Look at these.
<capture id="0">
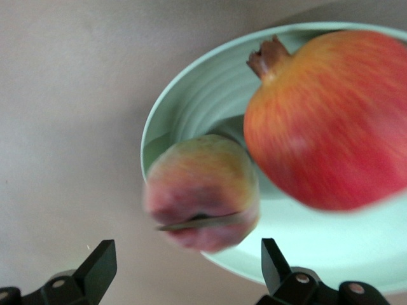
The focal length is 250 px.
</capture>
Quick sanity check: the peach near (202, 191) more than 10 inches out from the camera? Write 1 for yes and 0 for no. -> 0
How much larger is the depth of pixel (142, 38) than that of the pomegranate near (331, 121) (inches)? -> 2.7 inches
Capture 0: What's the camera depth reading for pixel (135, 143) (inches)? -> 8.8 inches
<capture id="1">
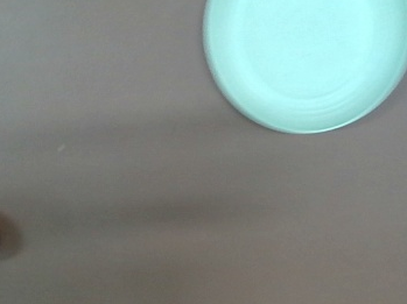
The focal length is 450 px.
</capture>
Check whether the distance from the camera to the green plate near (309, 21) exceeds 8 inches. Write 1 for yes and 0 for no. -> 1
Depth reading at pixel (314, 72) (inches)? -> 20.5 inches
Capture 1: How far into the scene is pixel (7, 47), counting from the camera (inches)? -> 23.0 inches
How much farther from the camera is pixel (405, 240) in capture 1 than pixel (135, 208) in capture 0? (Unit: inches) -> 10.4 inches
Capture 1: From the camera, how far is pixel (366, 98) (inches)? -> 20.0 inches
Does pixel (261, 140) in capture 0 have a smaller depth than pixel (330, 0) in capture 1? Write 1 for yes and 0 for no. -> 1
